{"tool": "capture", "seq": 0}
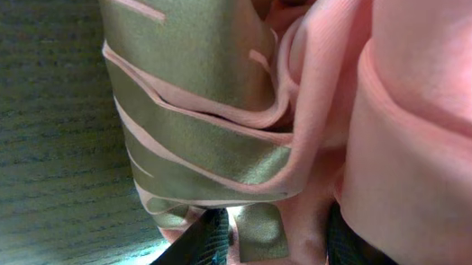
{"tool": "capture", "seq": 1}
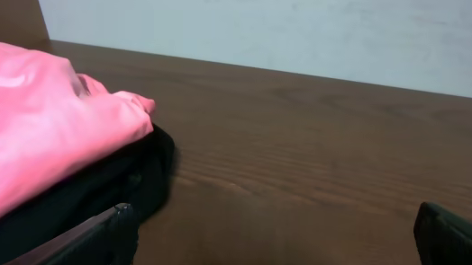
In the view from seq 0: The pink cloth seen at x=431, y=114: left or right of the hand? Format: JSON {"answer": "right"}
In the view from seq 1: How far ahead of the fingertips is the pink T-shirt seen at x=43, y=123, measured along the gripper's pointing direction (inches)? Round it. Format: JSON {"answer_in": 4}
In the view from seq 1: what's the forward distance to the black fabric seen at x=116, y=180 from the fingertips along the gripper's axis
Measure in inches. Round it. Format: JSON {"answer_in": 5}
